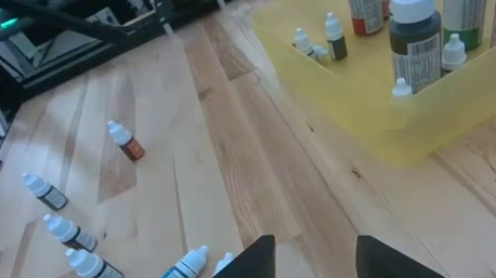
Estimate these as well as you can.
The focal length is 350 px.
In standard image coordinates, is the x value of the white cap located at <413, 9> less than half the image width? No
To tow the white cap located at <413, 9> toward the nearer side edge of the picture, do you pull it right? Yes
